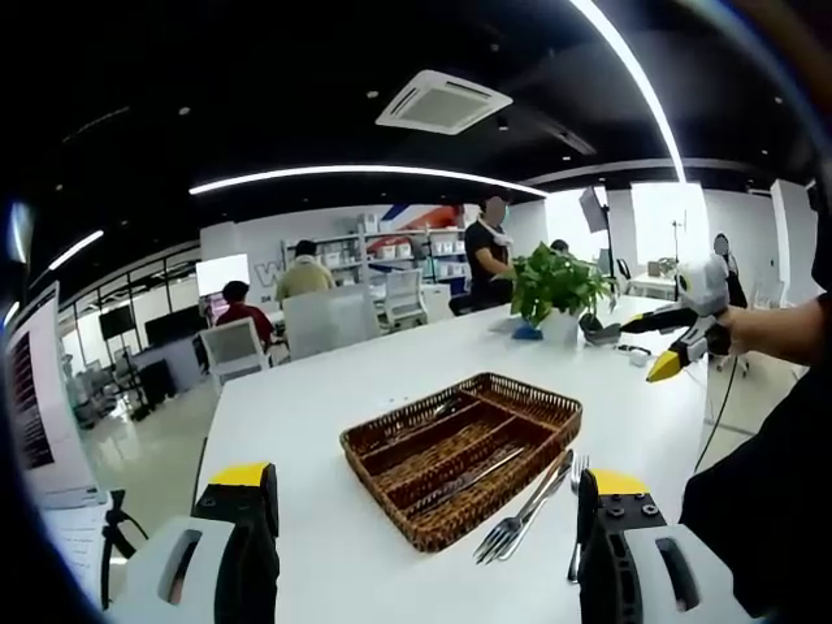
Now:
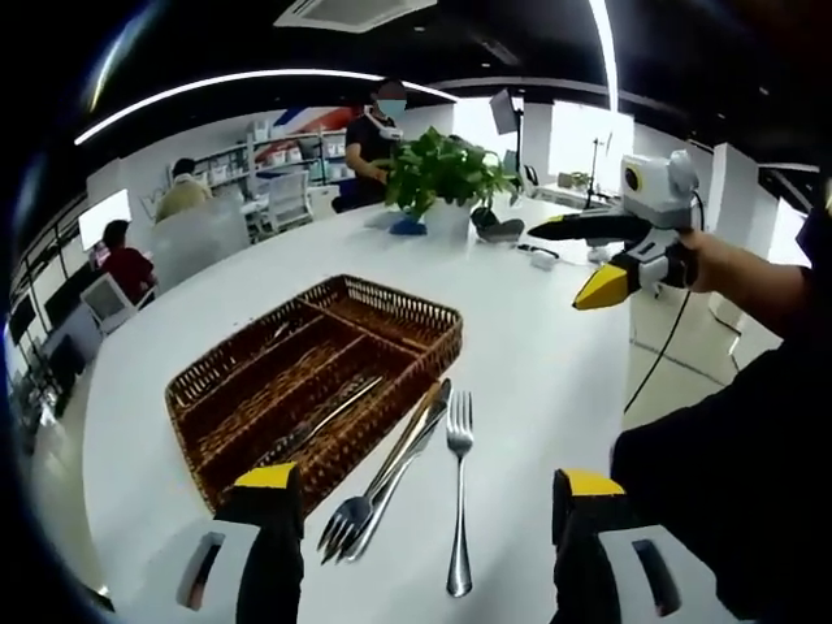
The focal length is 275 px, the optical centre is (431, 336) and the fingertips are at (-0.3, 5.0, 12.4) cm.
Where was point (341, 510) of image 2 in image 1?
[500, 524]
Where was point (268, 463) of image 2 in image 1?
[440, 495]
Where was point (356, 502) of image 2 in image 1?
[511, 520]
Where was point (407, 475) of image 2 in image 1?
[545, 506]
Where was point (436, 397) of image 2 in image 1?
[563, 461]
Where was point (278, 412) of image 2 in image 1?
[449, 465]
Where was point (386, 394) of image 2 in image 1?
[531, 457]
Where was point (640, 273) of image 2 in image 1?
[688, 353]
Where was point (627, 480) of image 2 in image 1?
[692, 516]
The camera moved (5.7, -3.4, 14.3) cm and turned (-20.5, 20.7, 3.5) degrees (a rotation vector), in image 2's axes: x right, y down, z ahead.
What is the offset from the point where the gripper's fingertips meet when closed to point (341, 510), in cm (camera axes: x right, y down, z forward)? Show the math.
Match in image 1: (500, 524)
Lens distortion: too large to triangulate
Depth by eye ≈ 18.3 cm
Right of the camera ≈ -7.3 cm
Down from the camera ≈ 14.1 cm
From the fingertips = (right, down, depth) - fingertips = (-7.3, 14.1, 18.3) - (-0.3, 5.0, 12.4) = (-7.0, 9.1, 5.9) cm
Between the fingers? no
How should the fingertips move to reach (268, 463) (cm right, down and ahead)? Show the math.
Match in image 1: (440, 495)
Lens distortion: too large to triangulate
Depth by eye ≈ 22.0 cm
Right of the camera ≈ -16.4 cm
Down from the camera ≈ 12.7 cm
From the fingertips = (right, down, depth) - fingertips = (-16.4, 12.7, 22.0) - (-0.3, 5.0, 12.4) = (-16.1, 7.7, 9.6) cm
Between the fingers? no
